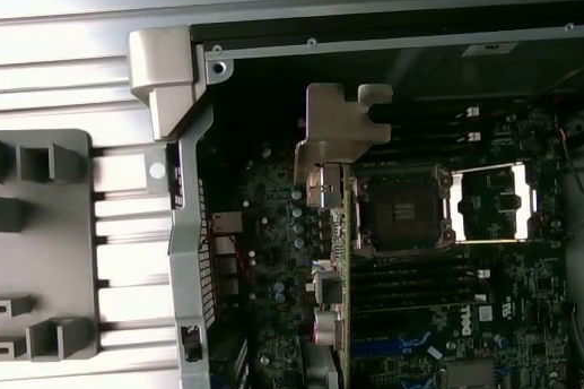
Input: In the real world, how wide is the silver metal bracket at (164, 62), in centimeters?
Output: 4.0 centimetres.
Input: Can you tell how far the silver metal bracket at (164, 62) is from the camera, in centimeters?
Output: 23.1 centimetres.
